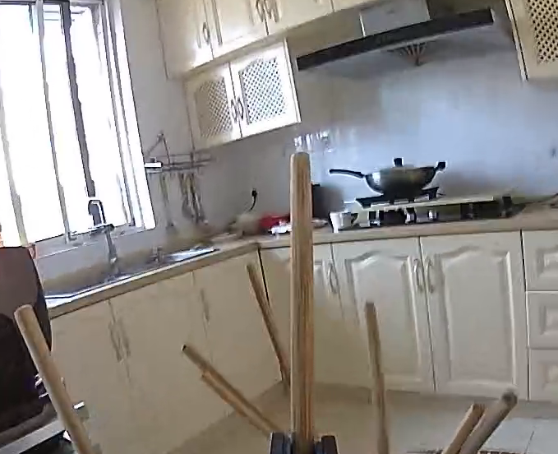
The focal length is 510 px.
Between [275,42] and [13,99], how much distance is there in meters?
1.315

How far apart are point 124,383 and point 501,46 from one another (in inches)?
81.81

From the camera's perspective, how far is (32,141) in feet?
7.443

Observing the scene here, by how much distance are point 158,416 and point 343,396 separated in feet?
2.903

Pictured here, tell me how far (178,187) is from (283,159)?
0.608 m

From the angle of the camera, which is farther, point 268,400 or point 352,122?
point 352,122

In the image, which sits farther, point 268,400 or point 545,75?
point 268,400

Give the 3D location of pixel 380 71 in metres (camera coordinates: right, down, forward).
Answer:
(0.479, -0.776, 2.391)

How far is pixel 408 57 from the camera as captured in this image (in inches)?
86.16

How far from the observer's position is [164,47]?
9.302ft

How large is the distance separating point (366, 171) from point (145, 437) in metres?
1.652

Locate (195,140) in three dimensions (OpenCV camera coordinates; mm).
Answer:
(-482, -516, 2942)

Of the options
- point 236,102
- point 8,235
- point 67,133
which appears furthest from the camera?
point 236,102

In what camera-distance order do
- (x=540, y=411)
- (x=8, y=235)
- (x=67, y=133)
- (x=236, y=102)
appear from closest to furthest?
1. (x=540, y=411)
2. (x=8, y=235)
3. (x=67, y=133)
4. (x=236, y=102)

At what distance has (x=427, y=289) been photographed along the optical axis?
6.372ft

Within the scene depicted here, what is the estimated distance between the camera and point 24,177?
2.223 m

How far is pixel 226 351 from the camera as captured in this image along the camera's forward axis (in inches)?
85.74

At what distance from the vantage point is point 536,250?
5.438 ft

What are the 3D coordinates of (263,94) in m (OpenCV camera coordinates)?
(-0.083, -0.692, 2.607)

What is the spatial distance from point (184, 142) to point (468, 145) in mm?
1549

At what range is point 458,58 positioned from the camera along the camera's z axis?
2205mm

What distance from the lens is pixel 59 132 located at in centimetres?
239.3

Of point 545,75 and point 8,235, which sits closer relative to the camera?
point 545,75
